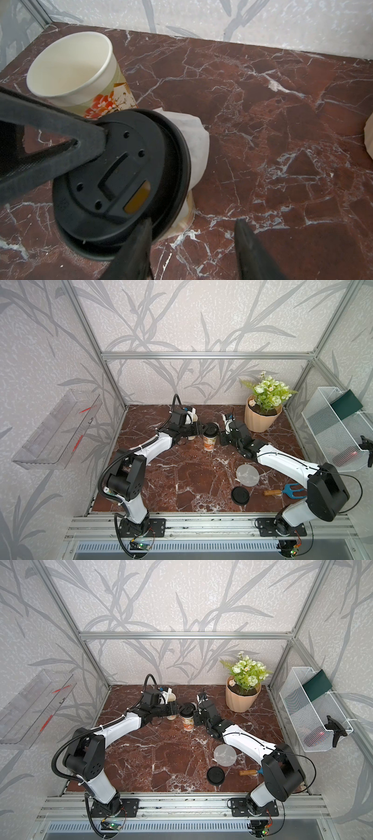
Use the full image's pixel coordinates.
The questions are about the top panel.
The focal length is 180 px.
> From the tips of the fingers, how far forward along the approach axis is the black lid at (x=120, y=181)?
About 17 mm.
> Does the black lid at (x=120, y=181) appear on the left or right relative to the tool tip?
Left.
